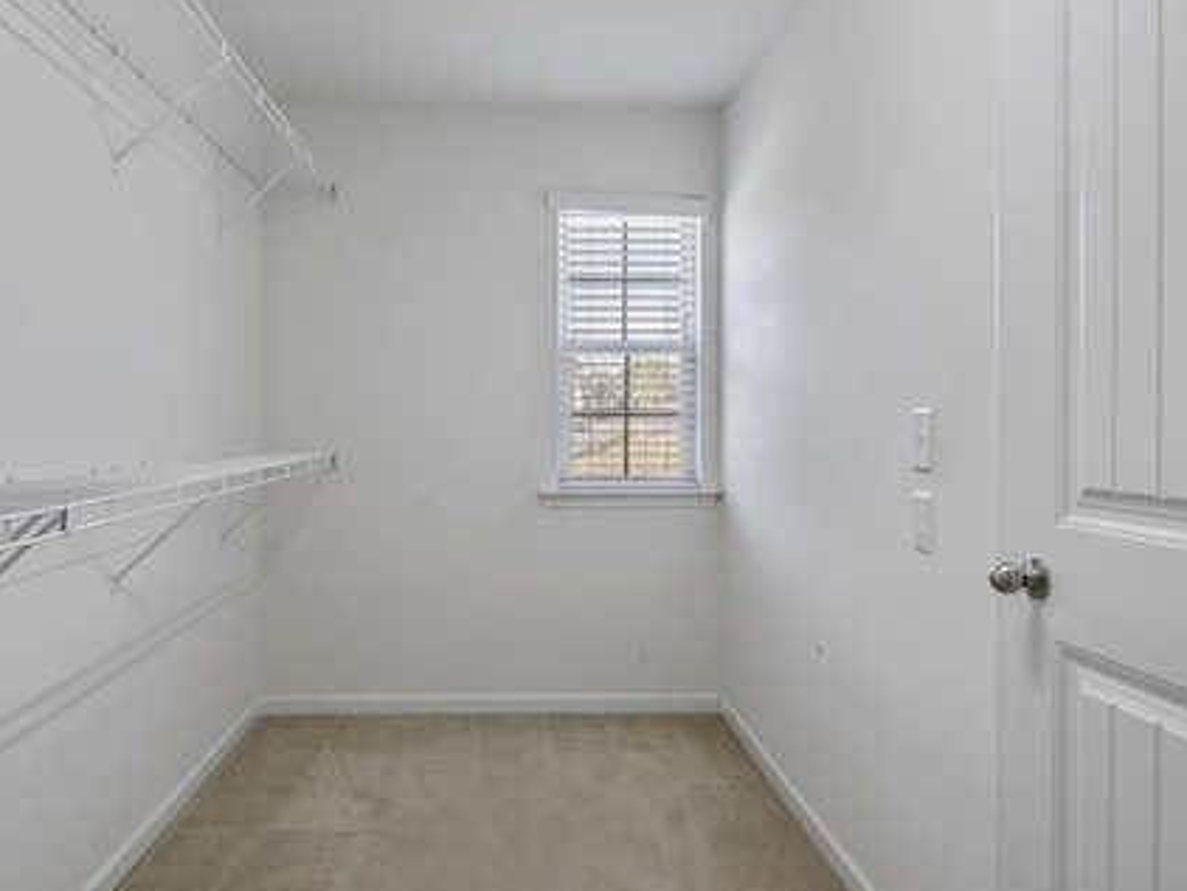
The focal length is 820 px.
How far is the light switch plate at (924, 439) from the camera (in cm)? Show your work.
Endpoints: (923, 406), (923, 473)
Real span ≈ 14.2 cm
Apparent span = 473 − 406 = 67 px
Distance = focal length × real span ÷ apparent span = 820 × 14.2 ÷ 67 = 173.8 cm
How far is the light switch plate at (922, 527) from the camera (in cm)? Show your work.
Endpoints: (924, 491), (924, 555)
Real span ≈ 13.6 cm
Apparent span = 555 − 491 = 64 px
Distance = focal length × real span ÷ apparent span = 820 × 13.6 ÷ 64 = 174.2 cm
